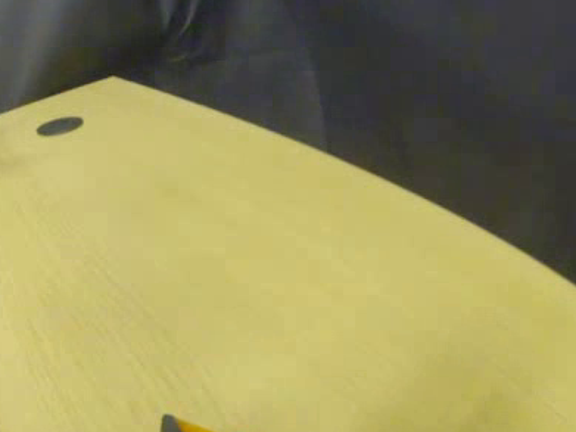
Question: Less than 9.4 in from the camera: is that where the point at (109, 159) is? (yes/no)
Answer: no

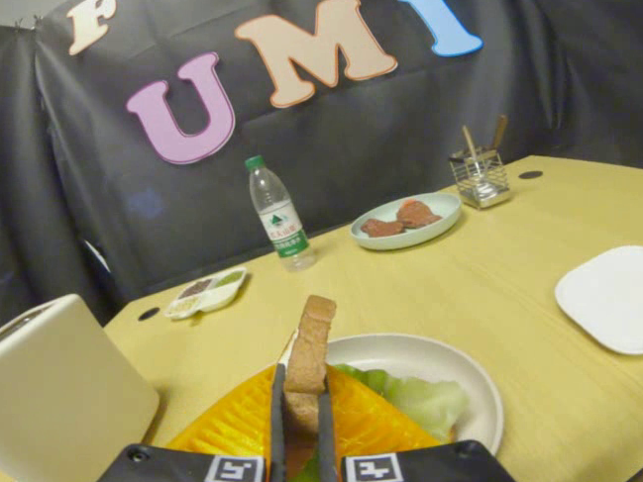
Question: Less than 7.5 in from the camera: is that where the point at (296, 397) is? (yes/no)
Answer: yes

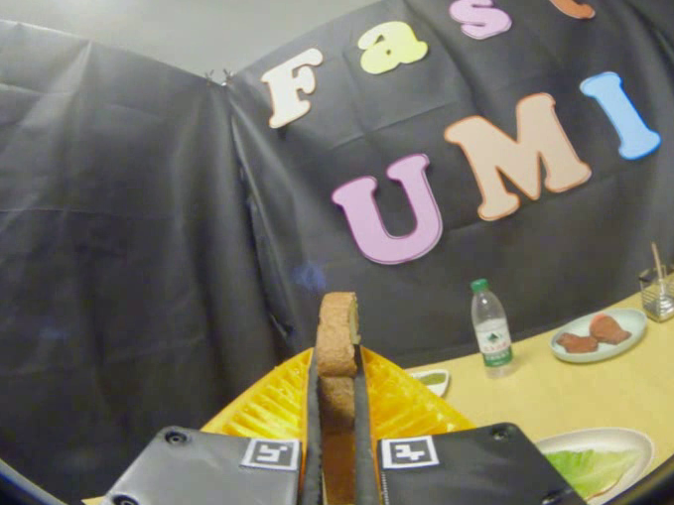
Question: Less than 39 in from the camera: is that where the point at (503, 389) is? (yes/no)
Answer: yes

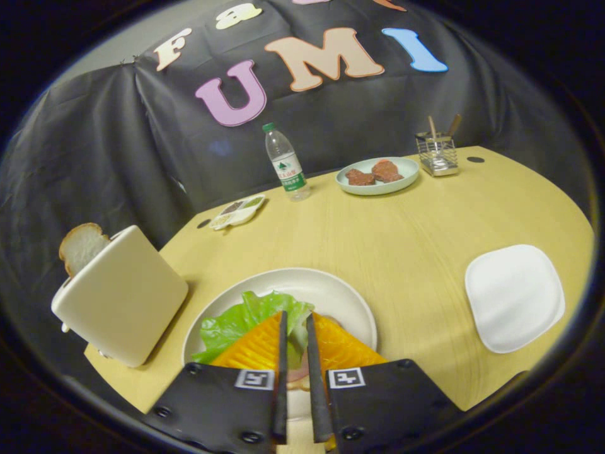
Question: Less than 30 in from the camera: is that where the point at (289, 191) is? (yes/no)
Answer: yes

